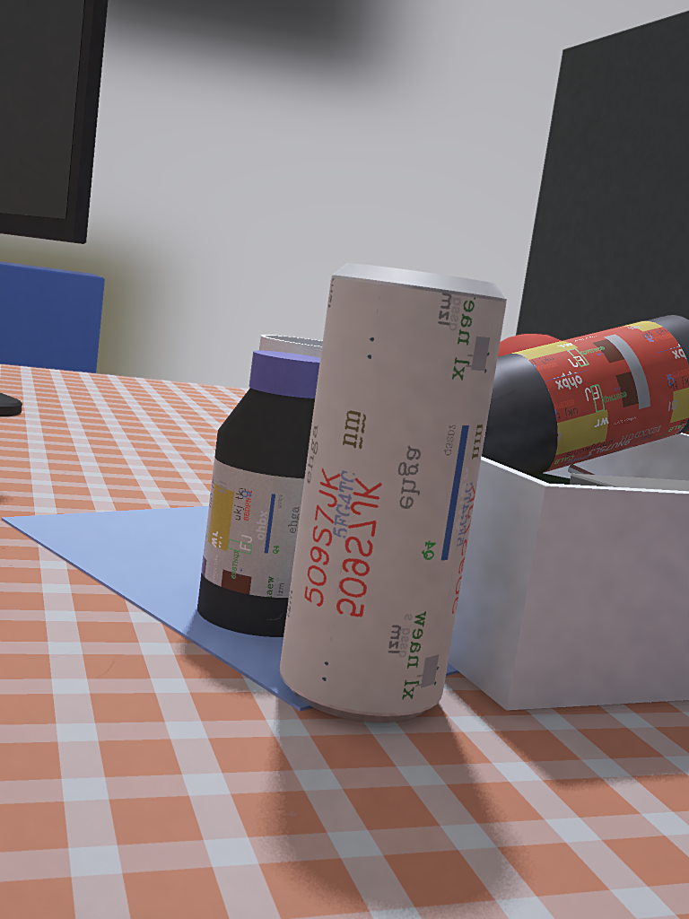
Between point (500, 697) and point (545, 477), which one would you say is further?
point (545, 477)

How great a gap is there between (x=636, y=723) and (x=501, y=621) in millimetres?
56

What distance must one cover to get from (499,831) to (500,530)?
0.354 feet

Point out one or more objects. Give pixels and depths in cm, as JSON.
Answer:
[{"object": "bottle", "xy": [589, 396], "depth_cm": 43.4}]

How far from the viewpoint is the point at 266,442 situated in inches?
13.53

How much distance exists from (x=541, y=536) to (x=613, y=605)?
4.1 cm

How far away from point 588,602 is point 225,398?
2.390ft

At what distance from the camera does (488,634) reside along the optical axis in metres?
0.33

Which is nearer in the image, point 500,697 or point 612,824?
point 612,824

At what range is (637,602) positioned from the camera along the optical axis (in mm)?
331

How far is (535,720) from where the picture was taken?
0.32 meters

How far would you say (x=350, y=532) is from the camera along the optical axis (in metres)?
0.28

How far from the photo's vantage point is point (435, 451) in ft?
0.92

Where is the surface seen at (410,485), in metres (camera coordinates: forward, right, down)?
(0.280, 0.019, 0.007)

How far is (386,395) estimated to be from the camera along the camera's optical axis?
10.86 inches

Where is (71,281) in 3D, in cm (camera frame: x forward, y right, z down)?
(248.3, -69.0, -45.0)

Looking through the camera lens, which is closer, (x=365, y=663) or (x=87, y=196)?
(x=365, y=663)

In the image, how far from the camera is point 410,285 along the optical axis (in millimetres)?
270
